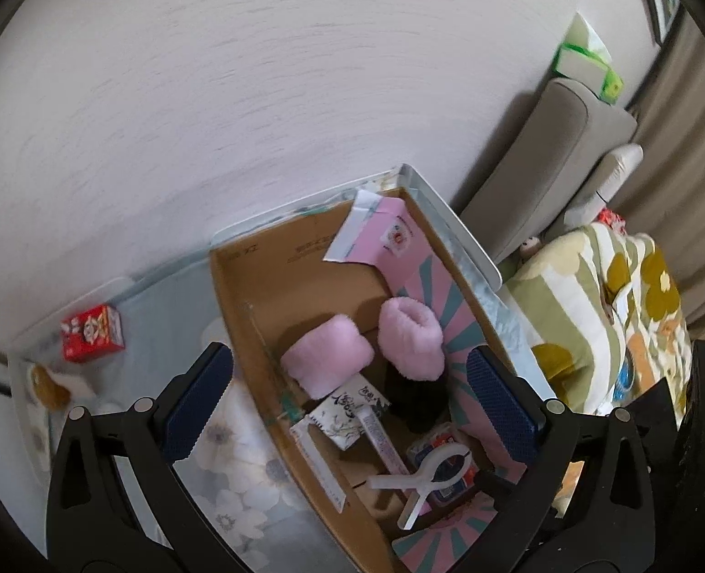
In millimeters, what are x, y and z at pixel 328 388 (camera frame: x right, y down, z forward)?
(-23, 96, 252)

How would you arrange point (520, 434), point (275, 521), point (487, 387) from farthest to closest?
1. point (275, 521)
2. point (487, 387)
3. point (520, 434)

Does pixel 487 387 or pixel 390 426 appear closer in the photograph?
pixel 487 387

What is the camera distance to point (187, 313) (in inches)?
11.48

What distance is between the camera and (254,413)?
268mm

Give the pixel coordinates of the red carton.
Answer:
[93,333]

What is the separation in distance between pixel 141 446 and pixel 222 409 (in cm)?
25.0

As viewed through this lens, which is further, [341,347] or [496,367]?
[341,347]

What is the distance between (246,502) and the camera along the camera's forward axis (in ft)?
0.696

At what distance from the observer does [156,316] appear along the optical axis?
0.910 ft

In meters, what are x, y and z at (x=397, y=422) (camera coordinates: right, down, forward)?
(0.048, 0.144, 0.271)

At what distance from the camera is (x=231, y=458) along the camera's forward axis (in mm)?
234

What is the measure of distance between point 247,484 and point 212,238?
0.885ft

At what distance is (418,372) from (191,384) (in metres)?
0.216

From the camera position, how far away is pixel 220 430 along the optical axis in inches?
9.69

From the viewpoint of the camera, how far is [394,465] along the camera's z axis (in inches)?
9.12

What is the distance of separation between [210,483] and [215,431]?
0.201 ft

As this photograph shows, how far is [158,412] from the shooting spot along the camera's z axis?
0.196 ft
